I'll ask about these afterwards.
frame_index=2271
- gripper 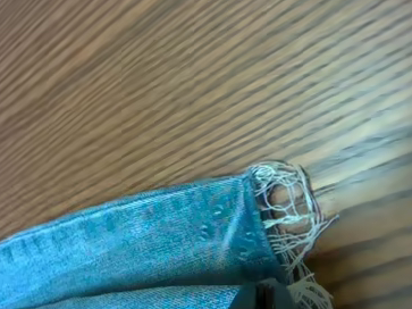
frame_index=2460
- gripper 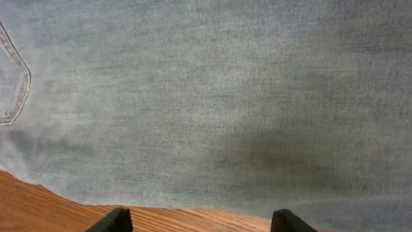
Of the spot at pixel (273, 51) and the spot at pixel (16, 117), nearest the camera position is the spot at pixel (273, 51).
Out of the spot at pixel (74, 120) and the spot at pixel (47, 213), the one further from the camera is the spot at pixel (47, 213).
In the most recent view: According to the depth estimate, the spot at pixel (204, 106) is 21.1 cm from the camera.
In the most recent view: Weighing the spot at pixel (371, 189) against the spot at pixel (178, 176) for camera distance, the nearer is the spot at pixel (371, 189).
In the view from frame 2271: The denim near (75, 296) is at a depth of 19.2 cm.
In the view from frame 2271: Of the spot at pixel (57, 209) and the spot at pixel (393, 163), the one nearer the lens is the spot at pixel (393, 163).
